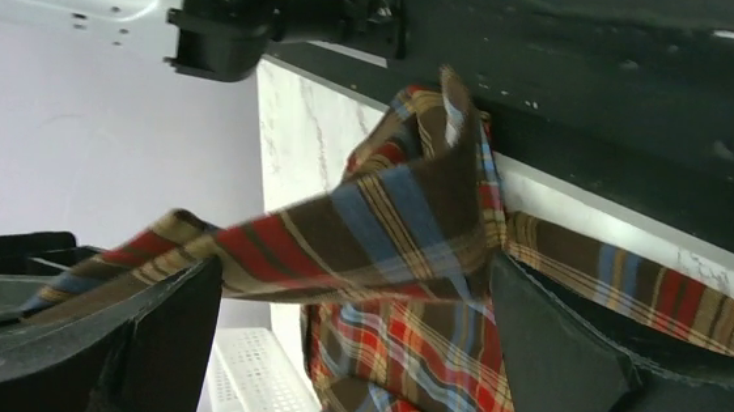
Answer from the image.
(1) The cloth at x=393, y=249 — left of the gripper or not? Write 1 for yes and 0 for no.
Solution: 0
